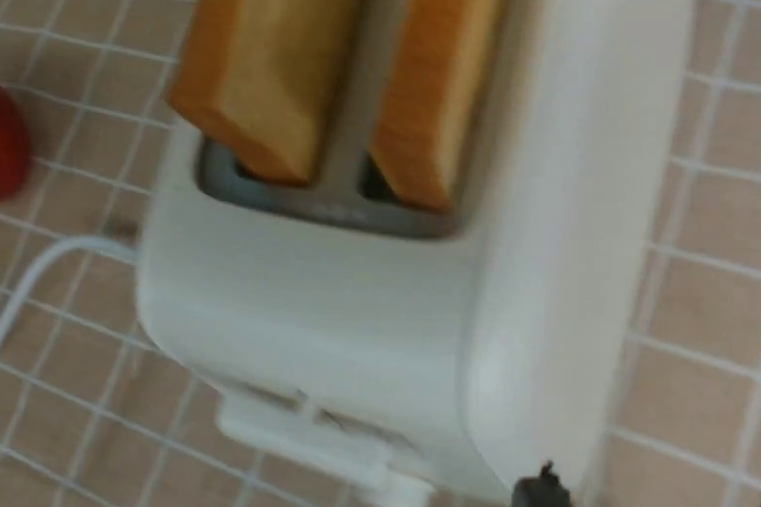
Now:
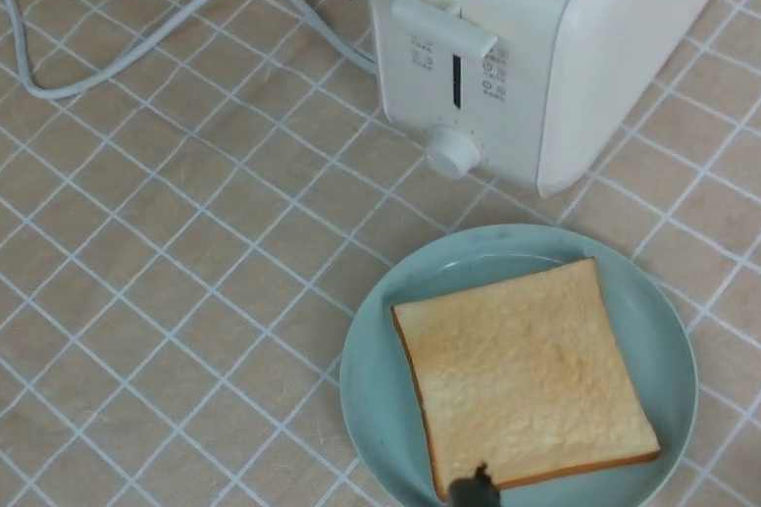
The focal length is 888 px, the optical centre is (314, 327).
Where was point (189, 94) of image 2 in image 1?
[49, 422]
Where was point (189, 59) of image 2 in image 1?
[37, 368]
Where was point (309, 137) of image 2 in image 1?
[210, 452]
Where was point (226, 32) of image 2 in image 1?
[70, 316]
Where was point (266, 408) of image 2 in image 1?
out of view
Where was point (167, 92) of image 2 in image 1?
[23, 425]
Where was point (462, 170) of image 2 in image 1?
out of view
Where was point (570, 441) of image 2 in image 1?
out of view
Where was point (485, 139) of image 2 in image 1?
[431, 483]
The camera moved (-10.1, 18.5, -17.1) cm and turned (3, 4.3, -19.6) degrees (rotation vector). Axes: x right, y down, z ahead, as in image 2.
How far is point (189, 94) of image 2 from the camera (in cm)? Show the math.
In image 1: (49, 422)
Lens distortion: small
Corrected for the turn = (49, 422) rotated by (-3, -4.3, 19.6) degrees = (-51, 362)
Shift in y = 362 − 94 = 268 px
Pixels from centre = 362 − 327 = 35 px
Depth = (focal length × move down − pixels from centre × move ahead) ÷ shift = (888 × 18.5 − 35 × (-17.1)) ÷ 268 = (16428 − (-598.5)) ÷ 268 = 17026.5 ÷ 268 = 63.5 cm
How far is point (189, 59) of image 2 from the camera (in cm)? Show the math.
In image 1: (37, 368)
Lens distortion: small
Corrected for the turn = (37, 368) rotated by (-3, -4.3, 19.6) degrees = (-43, 306)
Shift in y = 306 − 59 = 247 px
Pixels from centre = 306 − 327 = -21 px
Depth = (focal length × move down − pixels from centre × move ahead) ÷ shift = (888 × 18.5 − (-21) × (-17.1)) ÷ 247 = (16428 − 359.1) ÷ 247 = 16068.9 ÷ 247 = 65.1 cm
